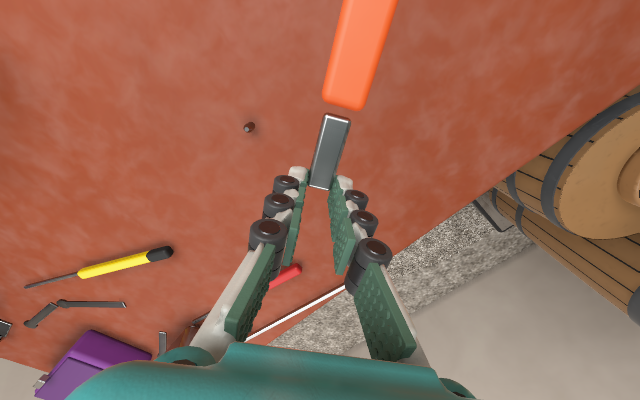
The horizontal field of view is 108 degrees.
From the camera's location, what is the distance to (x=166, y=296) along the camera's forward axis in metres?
0.675

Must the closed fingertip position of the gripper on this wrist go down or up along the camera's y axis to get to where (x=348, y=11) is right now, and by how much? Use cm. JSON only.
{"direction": "up", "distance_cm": 8.8}

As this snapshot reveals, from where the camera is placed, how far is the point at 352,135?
0.453 meters

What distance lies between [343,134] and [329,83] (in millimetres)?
30

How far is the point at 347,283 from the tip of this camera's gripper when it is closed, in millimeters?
62

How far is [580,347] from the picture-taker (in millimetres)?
1133

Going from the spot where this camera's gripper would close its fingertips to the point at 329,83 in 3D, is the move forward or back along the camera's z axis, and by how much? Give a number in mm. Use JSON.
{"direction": "back", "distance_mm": 25}

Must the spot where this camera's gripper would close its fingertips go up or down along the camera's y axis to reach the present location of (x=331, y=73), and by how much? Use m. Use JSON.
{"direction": "up", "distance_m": 0.065}

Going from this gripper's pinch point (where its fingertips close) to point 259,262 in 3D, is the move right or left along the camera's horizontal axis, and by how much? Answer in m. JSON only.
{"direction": "left", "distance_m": 0.019}

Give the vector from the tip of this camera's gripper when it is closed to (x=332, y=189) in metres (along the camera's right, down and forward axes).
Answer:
(0.010, -0.006, 0.008)

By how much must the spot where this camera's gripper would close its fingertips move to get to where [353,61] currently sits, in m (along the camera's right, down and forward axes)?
(0.018, -0.070, -0.030)

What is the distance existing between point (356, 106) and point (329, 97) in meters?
0.016

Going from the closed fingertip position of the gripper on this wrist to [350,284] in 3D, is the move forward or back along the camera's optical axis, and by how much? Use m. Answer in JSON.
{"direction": "back", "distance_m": 0.048}

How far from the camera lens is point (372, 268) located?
0.286ft

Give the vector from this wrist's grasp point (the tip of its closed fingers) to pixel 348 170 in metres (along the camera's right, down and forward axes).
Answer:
(0.061, -0.061, 0.338)

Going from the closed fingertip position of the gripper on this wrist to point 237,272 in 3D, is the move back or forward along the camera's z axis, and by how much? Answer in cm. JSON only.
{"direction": "back", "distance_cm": 7.1}

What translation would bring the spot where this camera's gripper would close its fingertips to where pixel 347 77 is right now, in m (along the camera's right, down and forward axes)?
(0.016, -0.064, -0.027)

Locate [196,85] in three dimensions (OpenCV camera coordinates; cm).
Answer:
(-21.9, -20.3, 41.0)

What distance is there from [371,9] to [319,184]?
0.315 ft

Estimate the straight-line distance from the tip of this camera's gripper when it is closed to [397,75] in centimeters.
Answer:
36.0
